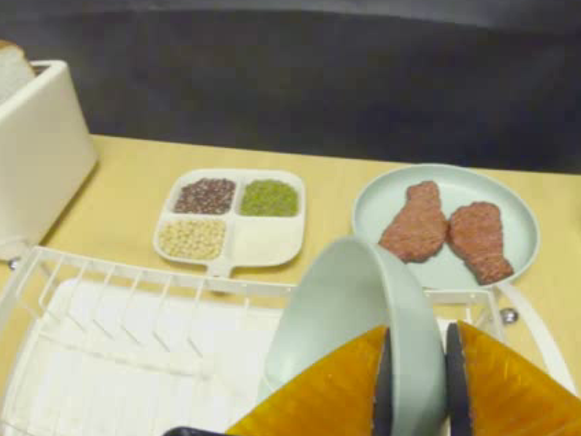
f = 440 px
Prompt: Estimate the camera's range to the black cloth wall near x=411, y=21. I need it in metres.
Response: 0.493 m

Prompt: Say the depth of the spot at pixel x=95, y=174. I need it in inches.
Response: 22.0 in

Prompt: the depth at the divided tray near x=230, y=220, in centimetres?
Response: 47.1 cm

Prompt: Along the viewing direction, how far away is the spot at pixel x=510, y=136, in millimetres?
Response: 585 mm

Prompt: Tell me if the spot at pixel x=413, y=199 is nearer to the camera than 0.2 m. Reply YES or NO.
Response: NO

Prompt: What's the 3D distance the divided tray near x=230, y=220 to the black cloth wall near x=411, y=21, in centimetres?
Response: 35.7 cm

